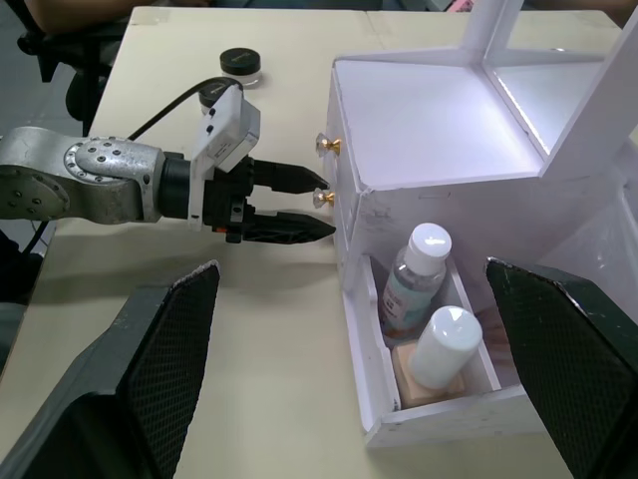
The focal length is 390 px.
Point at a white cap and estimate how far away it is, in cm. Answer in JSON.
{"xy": [429, 248], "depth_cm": 20.4}
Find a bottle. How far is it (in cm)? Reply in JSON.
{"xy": [417, 274], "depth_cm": 21.5}
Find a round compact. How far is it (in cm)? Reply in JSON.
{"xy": [240, 62], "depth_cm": 48.3}
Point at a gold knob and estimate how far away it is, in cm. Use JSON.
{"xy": [326, 145], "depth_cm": 28.5}
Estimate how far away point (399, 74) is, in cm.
29.1
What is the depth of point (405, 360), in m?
0.205
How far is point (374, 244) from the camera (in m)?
0.253
